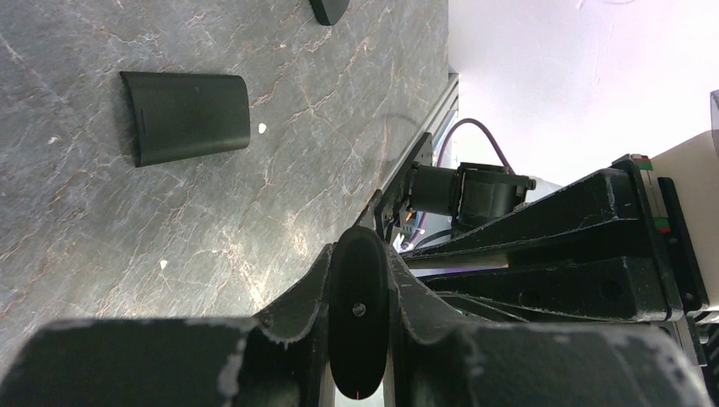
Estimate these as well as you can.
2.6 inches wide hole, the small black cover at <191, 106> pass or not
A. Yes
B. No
A
